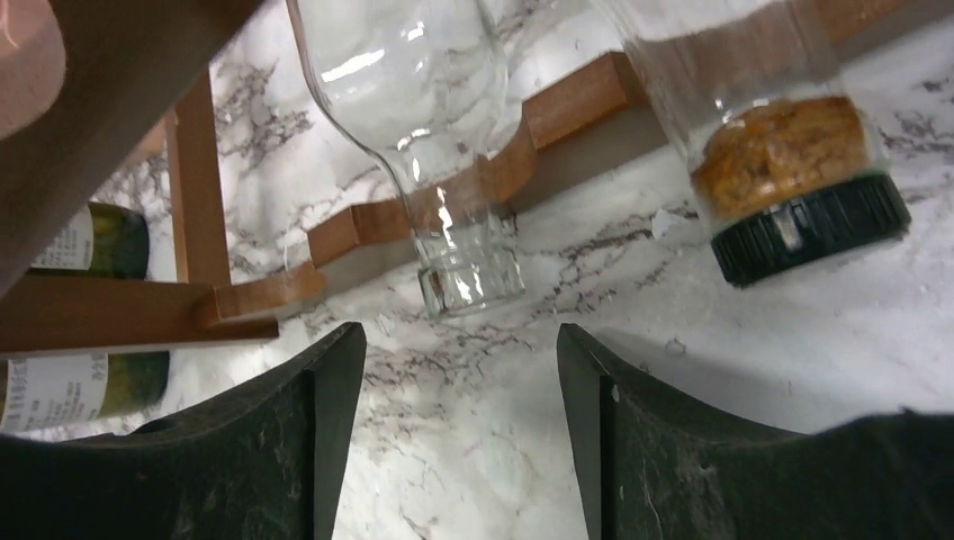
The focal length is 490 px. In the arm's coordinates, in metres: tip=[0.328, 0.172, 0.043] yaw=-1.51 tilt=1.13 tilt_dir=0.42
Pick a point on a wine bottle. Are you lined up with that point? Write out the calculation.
Wine bottle: pixel (457, 225)
Spot straight below the gripper: (517, 335)
Offset right in the image ≈ 0.007 m (measured parallel to the ground, though from here the point appears left of the landing spot)
Offset up in the image ≈ 0.032 m
Image right, in the arm's axes = (cos(yaw), sin(yaw)) = (cos(-1.51), sin(-1.51)) = (0.061, -0.998)
Image up, in the arm's axes = (-sin(yaw), cos(yaw)) = (0.998, 0.061)
Move = offset right × image right + offset up × image up = 0.007 × (0.061, -0.998) + 0.032 × (0.998, 0.061) = (0.032, -0.005) m
Target = tip + move = (0.328, 0.172) + (0.032, -0.005) = (0.360, 0.167) m
Distance to move = √(0.032² + (-0.005)²) = 0.032 m
Lined up (within 0.02 m)? 0.032 ≥ 0.02, so no
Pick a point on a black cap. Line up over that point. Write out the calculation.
Black cap: pixel (810, 231)
Spot straight below the gripper: (517, 335)
Offset right in the image ≈ 0.092 m
Offset up in the image ≈ 0.015 m
Image right, in the arm's axes = (cos(yaw), sin(yaw)) = (cos(-1.51), sin(-1.51)) = (0.061, -0.998)
Image up, in the arm's axes = (-sin(yaw), cos(yaw)) = (0.998, 0.061)
Move = offset right × image right + offset up × image up = 0.092 × (0.061, -0.998) + 0.015 × (0.998, 0.061) = (0.021, -0.091) m
Target = tip + move = (0.328, 0.172) + (0.021, -0.091) = (0.349, 0.081) m
Distance to move = √(0.021² + (-0.091)²) = 0.093 m
Lined up already (within 0.02 m)? 0.093 ≥ 0.02, so no
